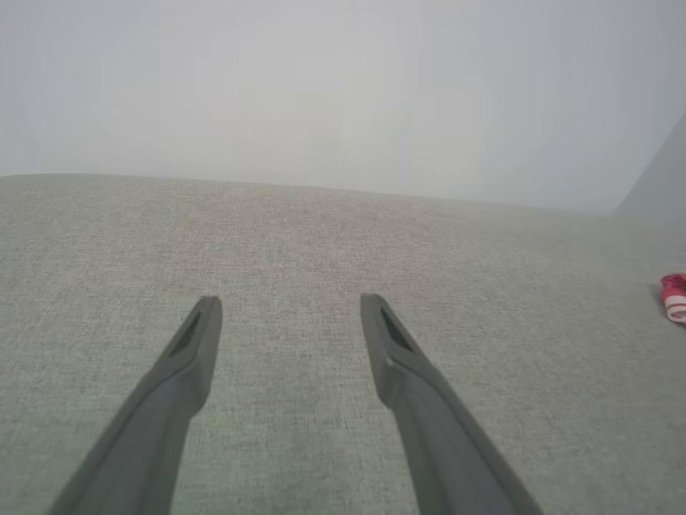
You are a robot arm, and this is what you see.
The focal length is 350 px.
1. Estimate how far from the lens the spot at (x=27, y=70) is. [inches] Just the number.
15.2
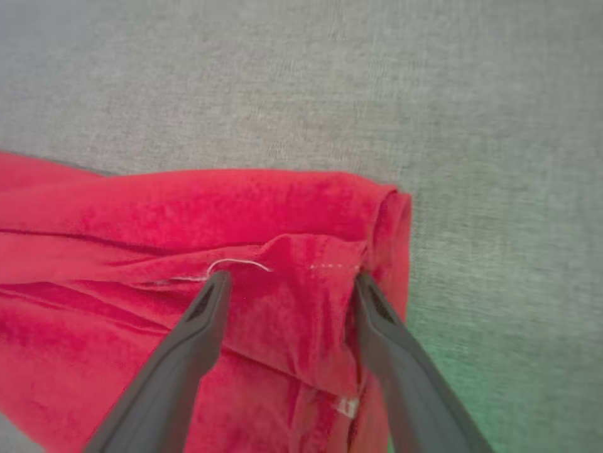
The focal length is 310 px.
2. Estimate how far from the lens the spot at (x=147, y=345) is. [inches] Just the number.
4.3
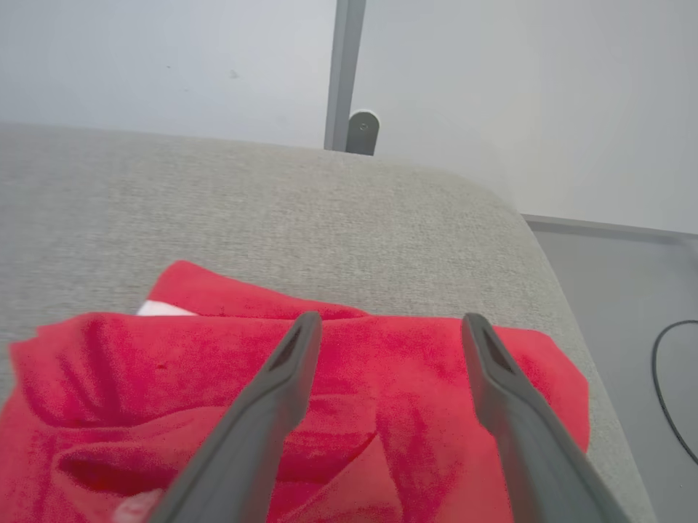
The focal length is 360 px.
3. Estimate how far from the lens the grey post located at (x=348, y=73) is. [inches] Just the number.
16.1
